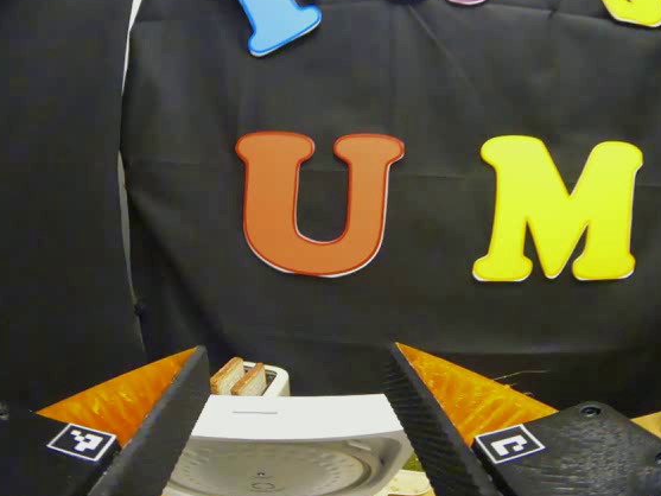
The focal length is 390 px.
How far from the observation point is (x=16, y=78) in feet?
1.42

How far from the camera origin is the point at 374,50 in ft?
1.97

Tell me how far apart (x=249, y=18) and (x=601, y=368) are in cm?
109.4

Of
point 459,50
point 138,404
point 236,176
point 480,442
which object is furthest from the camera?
point 236,176

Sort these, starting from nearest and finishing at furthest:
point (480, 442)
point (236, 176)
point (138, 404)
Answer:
point (480, 442), point (138, 404), point (236, 176)

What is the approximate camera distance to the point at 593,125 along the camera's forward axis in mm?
524

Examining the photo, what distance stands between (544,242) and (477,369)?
292 mm

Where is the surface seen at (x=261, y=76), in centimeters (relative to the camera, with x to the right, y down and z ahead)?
(-13.2, -37.1, 64.9)

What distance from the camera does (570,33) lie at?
48.9 centimetres

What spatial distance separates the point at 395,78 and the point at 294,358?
63.4cm

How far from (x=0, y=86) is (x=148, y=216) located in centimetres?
43.5

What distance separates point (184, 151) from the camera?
2.289 ft

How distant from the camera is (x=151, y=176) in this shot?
0.71m

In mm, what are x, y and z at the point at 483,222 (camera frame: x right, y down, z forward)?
(266, -42, 619)

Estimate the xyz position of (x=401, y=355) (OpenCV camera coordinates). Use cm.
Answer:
(2.9, 5.0, 14.7)

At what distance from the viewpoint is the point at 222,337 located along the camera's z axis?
75.6 cm

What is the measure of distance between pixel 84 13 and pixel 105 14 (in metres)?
0.05

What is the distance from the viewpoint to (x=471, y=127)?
59.3 cm

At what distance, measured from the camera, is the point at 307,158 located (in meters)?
0.66

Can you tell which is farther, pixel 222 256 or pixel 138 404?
pixel 222 256

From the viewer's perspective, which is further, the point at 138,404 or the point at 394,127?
the point at 394,127

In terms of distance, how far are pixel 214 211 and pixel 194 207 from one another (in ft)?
0.15
